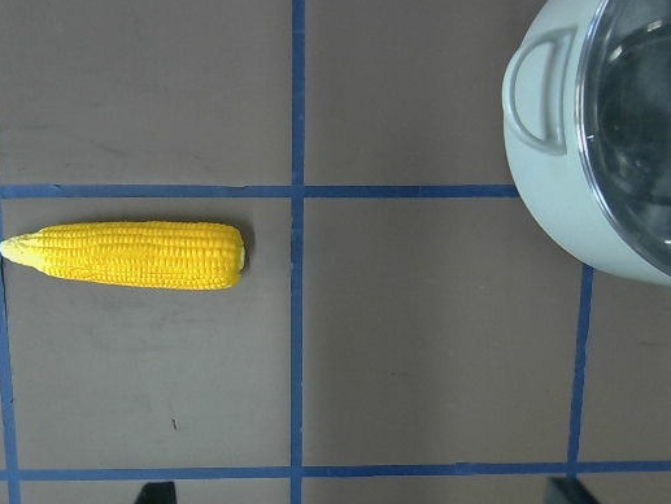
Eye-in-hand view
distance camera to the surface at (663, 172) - 46 cm
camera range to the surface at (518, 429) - 51 cm
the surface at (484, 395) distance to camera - 51 cm
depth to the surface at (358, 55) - 47 cm
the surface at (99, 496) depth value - 50 cm
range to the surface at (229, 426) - 50 cm
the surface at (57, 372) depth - 48 cm
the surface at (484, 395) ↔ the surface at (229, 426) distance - 22 cm
